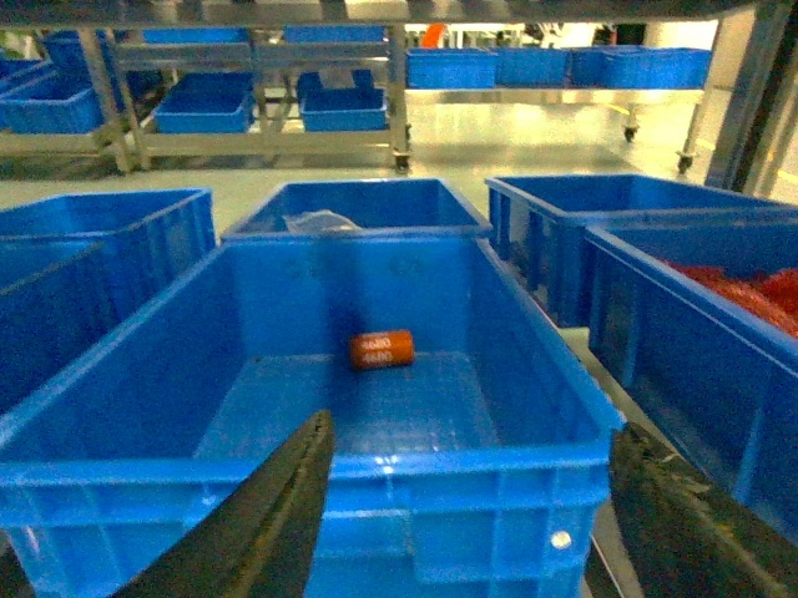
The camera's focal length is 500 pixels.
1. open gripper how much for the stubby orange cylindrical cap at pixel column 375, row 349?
44 millimeters
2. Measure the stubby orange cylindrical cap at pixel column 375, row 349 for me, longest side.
78 millimeters
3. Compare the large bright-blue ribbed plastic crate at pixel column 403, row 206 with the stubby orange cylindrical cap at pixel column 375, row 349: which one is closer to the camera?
the stubby orange cylindrical cap
